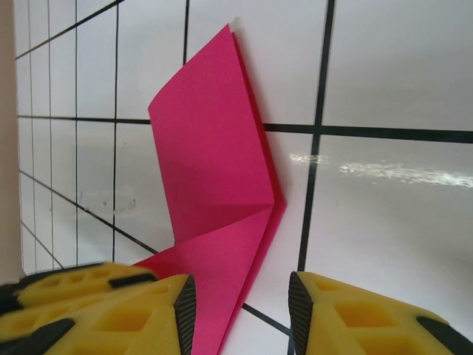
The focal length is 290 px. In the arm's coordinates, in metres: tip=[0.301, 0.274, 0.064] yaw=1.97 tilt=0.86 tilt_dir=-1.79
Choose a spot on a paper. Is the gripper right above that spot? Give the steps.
Paper: pixel (224, 196)
Going straight down, the gripper lands at: (322, 255)
Gap right in the image ≈ -0.059 m
Gap up in the image ≈ 0.025 m
Image right, in the arm's axes = (cos(yaw), sin(yaw)) = (cos(1.97), sin(1.97)) = (-0.389, 0.921)
Image up, in the arm's axes = (-sin(yaw), cos(yaw)) = (-0.921, -0.389)
Move = gap right × image right + gap up × image up = -0.059 × (-0.389, 0.921) + 0.025 × (-0.921, -0.389) = (0.000, -0.064) m
New position = tip + move = (0.301, 0.274) + (0.000, -0.064) = (0.301, 0.210) m
Length of the move = √(0.000² + (-0.064)²) = 0.064 m
Lined up (within 0.02 m)? 0.064 ≥ 0.02, so no
